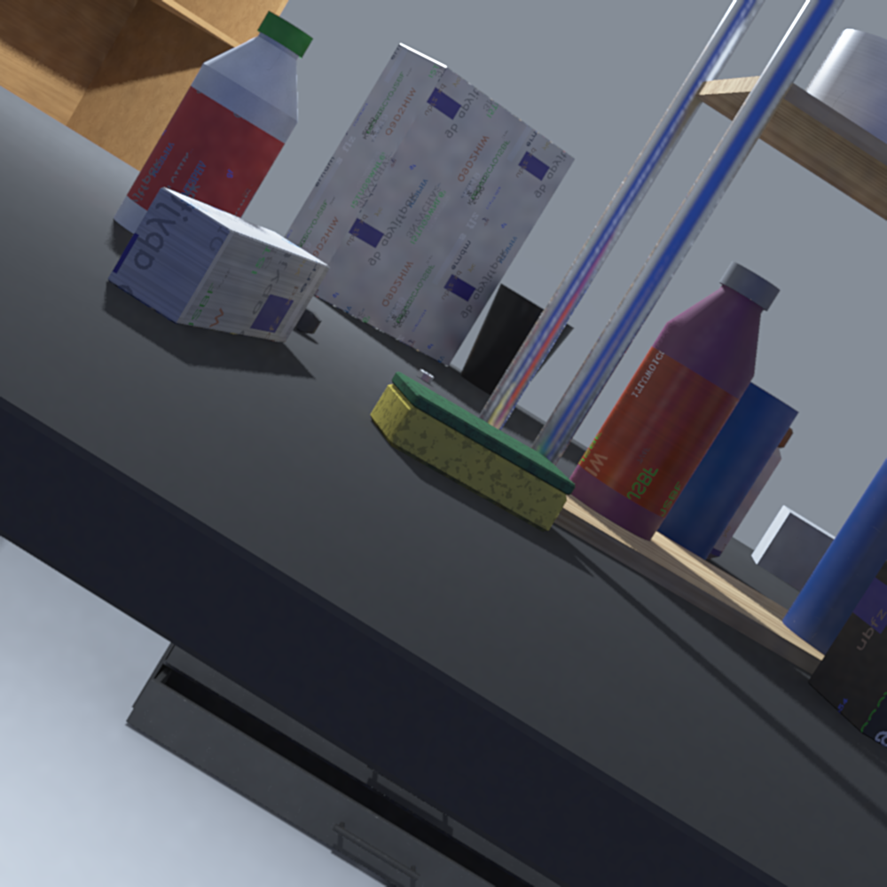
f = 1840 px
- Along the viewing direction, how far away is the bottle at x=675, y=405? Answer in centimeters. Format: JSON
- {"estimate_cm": 95.9}
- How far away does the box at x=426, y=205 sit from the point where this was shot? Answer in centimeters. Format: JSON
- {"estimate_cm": 142.2}
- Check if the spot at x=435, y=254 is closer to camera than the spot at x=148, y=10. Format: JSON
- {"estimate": true}
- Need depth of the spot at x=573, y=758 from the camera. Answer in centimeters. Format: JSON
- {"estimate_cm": 44.8}
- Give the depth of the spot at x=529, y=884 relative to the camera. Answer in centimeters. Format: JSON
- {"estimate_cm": 272.5}
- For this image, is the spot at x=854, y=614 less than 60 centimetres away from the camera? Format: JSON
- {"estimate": false}
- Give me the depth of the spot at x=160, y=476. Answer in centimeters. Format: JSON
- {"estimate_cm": 47.3}
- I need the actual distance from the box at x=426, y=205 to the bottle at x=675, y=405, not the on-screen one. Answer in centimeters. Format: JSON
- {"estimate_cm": 50.9}
